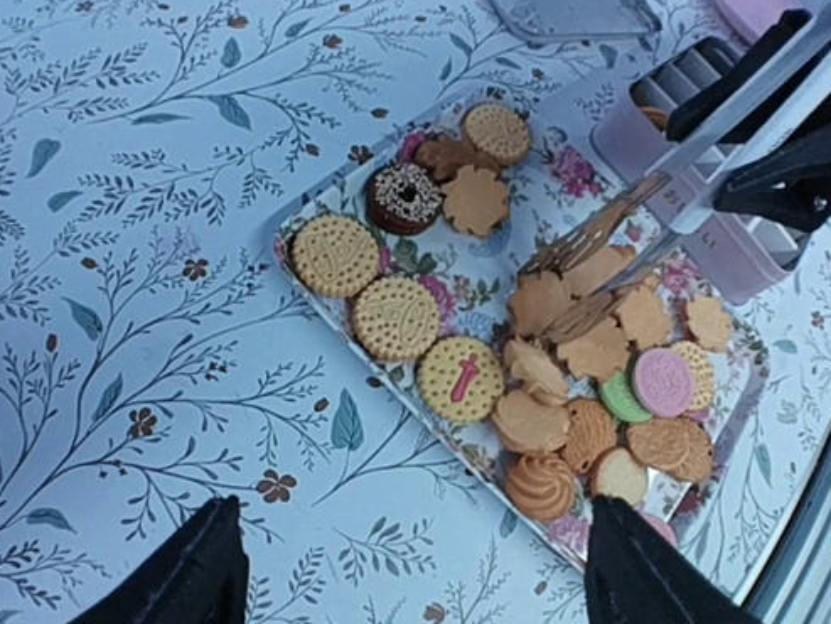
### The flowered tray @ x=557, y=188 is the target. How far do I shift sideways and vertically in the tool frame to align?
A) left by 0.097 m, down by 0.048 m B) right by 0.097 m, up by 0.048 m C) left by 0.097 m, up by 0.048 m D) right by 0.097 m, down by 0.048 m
D

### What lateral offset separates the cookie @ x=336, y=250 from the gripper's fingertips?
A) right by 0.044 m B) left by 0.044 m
B

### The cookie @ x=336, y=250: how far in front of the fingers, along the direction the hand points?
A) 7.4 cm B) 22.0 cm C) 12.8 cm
B

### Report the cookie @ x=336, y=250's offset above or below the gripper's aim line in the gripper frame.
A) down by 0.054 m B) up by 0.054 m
A

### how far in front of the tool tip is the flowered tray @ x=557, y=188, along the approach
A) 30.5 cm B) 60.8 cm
A

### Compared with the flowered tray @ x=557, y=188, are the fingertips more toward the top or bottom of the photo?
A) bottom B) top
A

